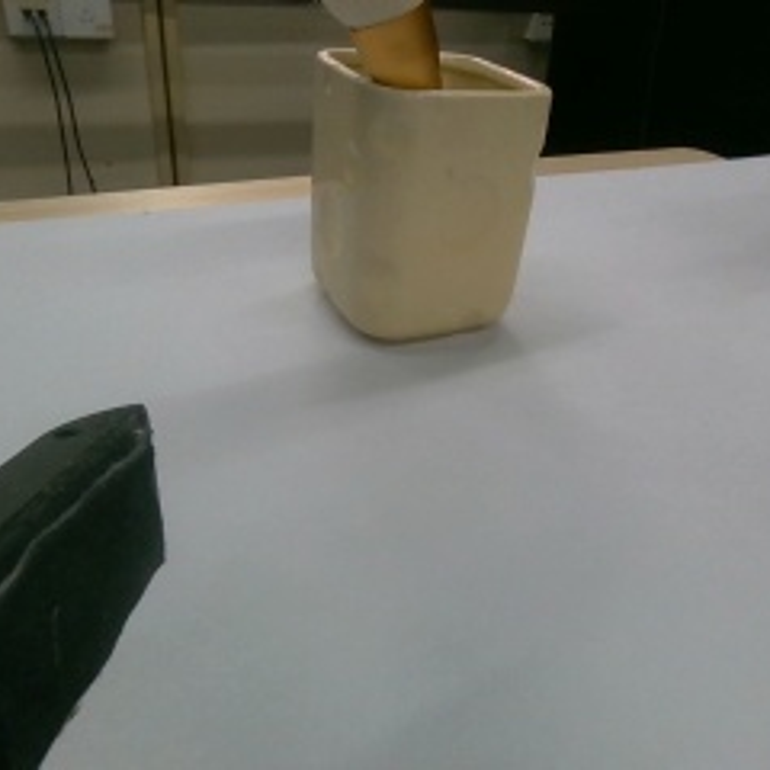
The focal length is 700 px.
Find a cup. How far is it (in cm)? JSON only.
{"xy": [425, 152], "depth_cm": 26.2}
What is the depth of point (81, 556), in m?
0.07
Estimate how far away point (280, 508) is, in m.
0.23
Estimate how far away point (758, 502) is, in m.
0.25
